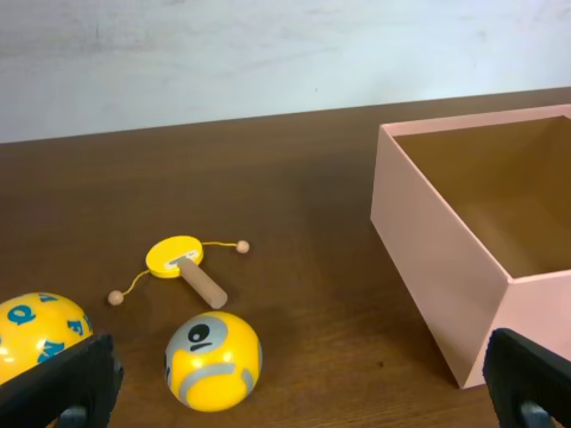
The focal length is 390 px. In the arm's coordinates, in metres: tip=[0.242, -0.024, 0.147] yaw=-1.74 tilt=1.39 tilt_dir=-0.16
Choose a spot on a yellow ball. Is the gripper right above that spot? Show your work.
Yellow ball: at (36, 325)
Spot straight below the gripper: below the image
Offset right in the image ≈ -0.160 m
Offset up in the image ≈ 0.083 m
Image right, in the arm's axes = (cos(yaw), sin(yaw)) = (cos(-1.74), sin(-1.74)) = (-0.168, -0.986)
Image up, in the arm's axes = (-sin(yaw), cos(yaw)) = (0.986, -0.168)
Move = offset right × image right + offset up × image up = -0.160 × (-0.168, -0.986) + 0.083 × (0.986, -0.168) = (0.109, 0.144) m
New position = tip + move = (0.242, -0.024) + (0.109, 0.144) = (0.351, 0.120) m
Distance to move = √(0.109² + 0.144²) = 0.181 m
Lined up (within 0.02 m)? 0.181 ≥ 0.02, so no
